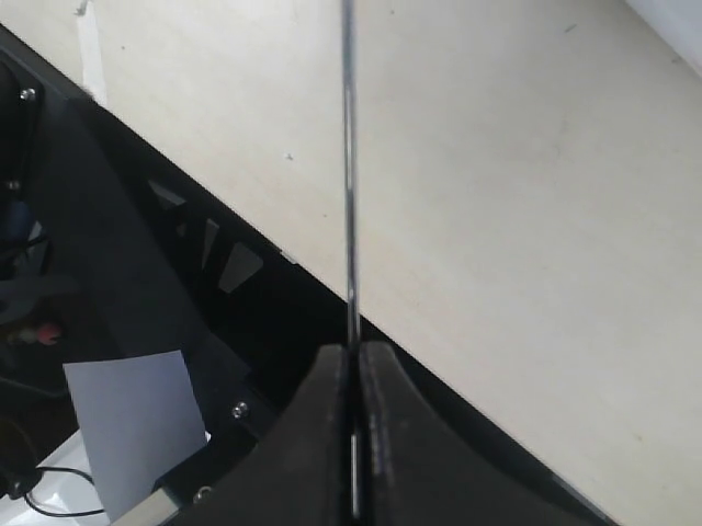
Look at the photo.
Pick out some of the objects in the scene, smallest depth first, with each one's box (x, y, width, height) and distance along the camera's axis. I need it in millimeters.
- gray paper sheet: [65, 351, 140, 171]; 302 mm
- white object: [76, 0, 31, 106]; 358 mm
- white object: [0, 432, 110, 94]; 455 mm

